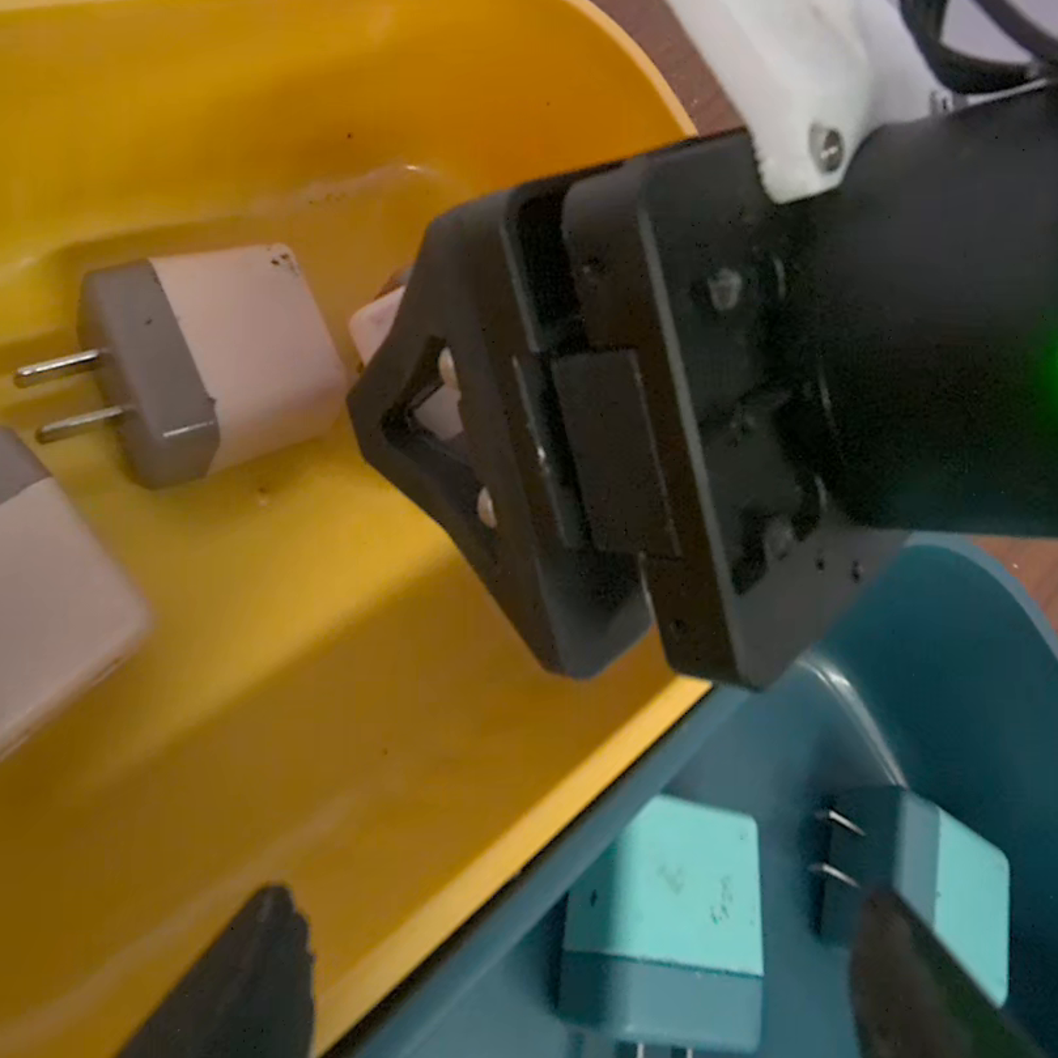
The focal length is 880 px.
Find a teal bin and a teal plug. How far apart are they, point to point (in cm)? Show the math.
Teal bin: pixel (944, 699), depth: about 25.1 cm
Teal plug: pixel (900, 845), depth: about 22.9 cm
Offset in the image plane: about 3.5 cm
Depth offset = 25.1 - 22.9 = 2.2 cm
Total distance = sqrt(offset in the image plane^2 + depth offset^2) = sqrt(3.5^2 + 2.2^2) = 4.1 cm
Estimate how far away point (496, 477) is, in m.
0.132
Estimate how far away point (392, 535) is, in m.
0.218
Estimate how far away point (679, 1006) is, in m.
0.185
